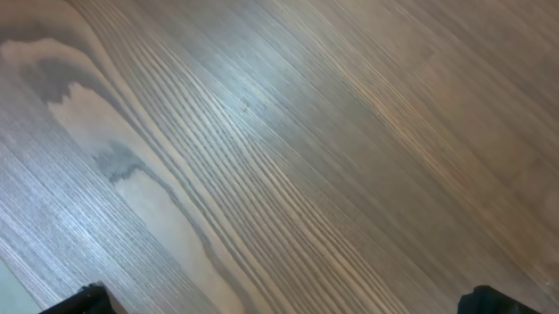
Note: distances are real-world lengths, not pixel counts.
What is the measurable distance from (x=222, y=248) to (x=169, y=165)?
110 millimetres

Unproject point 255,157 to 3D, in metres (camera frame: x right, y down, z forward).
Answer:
(-0.026, 0.001, 0.412)

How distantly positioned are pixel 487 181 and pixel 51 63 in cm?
51.6

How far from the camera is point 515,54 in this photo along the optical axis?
421 mm

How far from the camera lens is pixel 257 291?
0.385m

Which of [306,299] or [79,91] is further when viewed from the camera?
[79,91]

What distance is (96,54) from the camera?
44.4 centimetres

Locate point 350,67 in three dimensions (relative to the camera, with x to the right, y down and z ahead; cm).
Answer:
(8.1, -10.2, 42.7)

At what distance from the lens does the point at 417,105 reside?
1.362 feet

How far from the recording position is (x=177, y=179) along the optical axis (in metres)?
0.411

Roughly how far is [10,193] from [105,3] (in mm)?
245

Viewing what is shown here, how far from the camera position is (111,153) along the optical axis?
42.1 cm

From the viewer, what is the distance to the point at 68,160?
1.382 feet

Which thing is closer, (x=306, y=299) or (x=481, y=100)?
(x=306, y=299)

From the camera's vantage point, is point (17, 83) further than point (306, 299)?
Yes

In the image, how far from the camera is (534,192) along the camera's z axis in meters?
0.391

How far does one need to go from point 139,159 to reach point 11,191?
14.7cm

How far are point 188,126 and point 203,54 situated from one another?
8.8cm

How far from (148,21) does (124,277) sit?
0.965ft

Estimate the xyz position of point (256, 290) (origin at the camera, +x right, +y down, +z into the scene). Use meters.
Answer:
(-0.024, 0.142, 0.385)

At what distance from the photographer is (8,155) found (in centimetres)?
42.6
